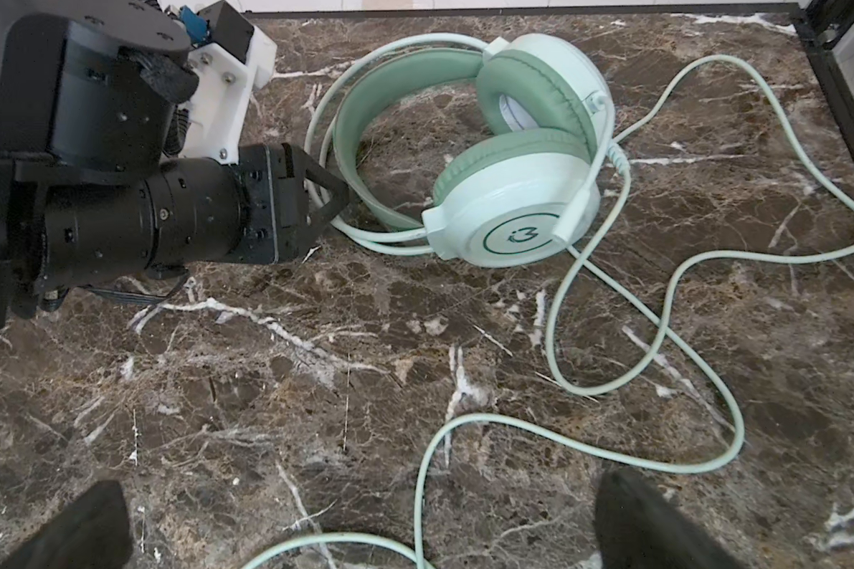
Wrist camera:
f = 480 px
Is a 0.12 metres forward movement of the gripper going to overshoot the earcup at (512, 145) with the fingertips? Return a boolean.
False
is the earcup on the left or right of the robot's hand in this shot?
Right
Which way must the white headphones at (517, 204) move, left or right in the image, to line up with the gripper?
Left
